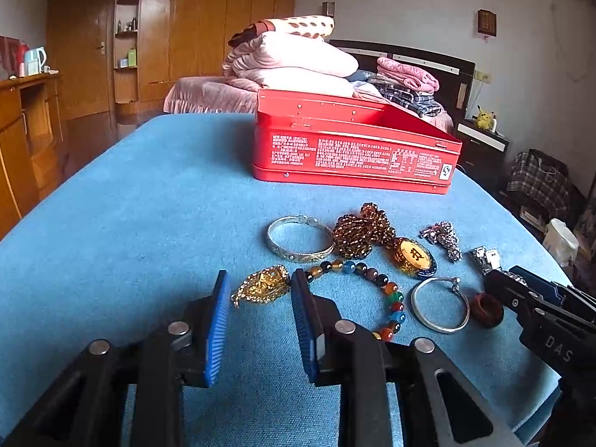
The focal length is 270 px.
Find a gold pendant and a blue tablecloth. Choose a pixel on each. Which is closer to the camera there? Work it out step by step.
Gold pendant: pixel (261, 287), depth ~ 12.2 cm
Blue tablecloth: pixel (121, 217), depth ~ 19.7 cm
Compare the depths: 12.2 < 19.7
Answer: gold pendant
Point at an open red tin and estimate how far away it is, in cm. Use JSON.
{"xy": [350, 147], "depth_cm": 24.5}
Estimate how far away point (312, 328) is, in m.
0.072
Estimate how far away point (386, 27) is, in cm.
220.6
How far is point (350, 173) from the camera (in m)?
0.260
